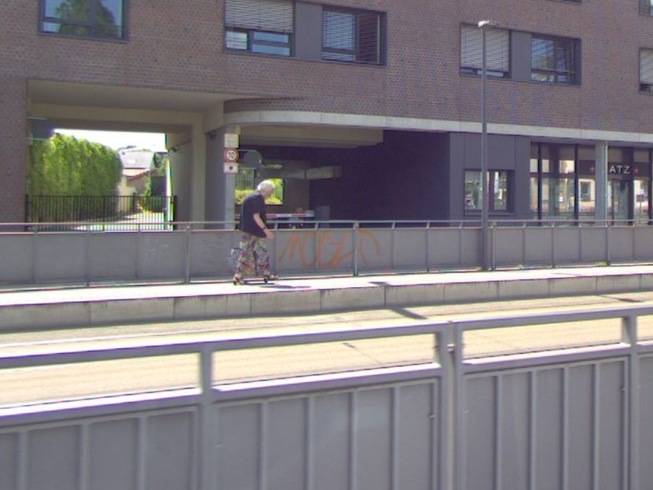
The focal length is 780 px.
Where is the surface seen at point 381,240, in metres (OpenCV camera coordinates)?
(1.01, -0.08, 14.36)

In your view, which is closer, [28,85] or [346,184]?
[28,85]

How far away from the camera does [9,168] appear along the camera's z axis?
2152 centimetres

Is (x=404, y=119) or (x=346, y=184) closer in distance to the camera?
(x=404, y=119)

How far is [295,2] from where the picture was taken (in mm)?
23586

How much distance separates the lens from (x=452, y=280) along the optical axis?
40.6 ft

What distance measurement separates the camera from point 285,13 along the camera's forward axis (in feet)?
77.4

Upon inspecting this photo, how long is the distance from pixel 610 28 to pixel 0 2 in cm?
1934

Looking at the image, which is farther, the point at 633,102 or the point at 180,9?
the point at 633,102

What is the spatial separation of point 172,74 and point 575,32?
45.7 feet

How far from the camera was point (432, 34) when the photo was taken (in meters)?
24.9

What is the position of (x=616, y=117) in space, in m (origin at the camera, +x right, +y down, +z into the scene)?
(10.74, -4.51, 27.40)

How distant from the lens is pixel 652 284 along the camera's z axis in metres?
13.5

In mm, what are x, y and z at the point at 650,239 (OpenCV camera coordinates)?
(7140, -58, 16381)

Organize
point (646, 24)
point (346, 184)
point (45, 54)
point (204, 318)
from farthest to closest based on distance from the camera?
1. point (346, 184)
2. point (646, 24)
3. point (45, 54)
4. point (204, 318)

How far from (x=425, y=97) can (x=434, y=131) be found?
169 cm

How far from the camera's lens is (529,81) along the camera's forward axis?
26.1 meters

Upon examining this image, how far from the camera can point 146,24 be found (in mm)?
22251

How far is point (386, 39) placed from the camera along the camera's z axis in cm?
2444

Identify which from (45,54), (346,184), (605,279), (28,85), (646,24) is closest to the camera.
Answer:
(605,279)

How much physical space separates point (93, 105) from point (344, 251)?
54.0 feet

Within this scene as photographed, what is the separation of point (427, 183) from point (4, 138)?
40.9ft

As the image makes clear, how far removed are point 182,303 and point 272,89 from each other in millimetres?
13242
